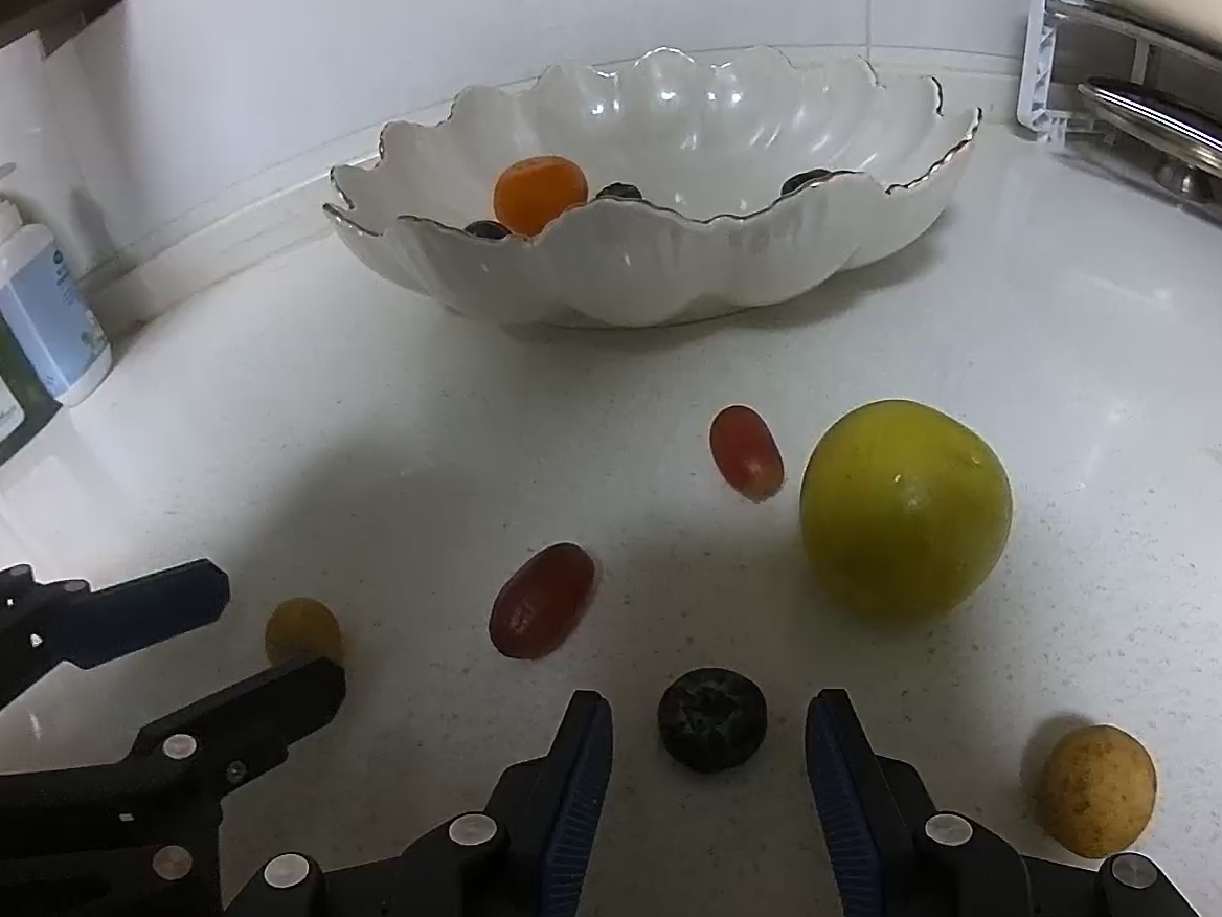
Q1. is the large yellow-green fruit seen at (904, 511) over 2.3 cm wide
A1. yep

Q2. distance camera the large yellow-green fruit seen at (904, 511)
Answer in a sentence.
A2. Relative to the camera, the large yellow-green fruit seen at (904, 511) sits at a depth of 12.2 cm.

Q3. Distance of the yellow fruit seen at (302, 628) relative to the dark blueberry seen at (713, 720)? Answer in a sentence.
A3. From the dark blueberry seen at (713, 720) to the yellow fruit seen at (302, 628) it is 10.5 cm.

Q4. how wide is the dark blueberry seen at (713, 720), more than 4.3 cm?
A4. nope

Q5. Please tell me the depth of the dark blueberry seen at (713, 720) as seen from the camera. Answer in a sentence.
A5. The z-distance from the camera to the dark blueberry seen at (713, 720) is 12.4 cm.

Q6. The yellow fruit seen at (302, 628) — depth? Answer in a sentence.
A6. The yellow fruit seen at (302, 628) appears at a camera distance of 13.9 cm.

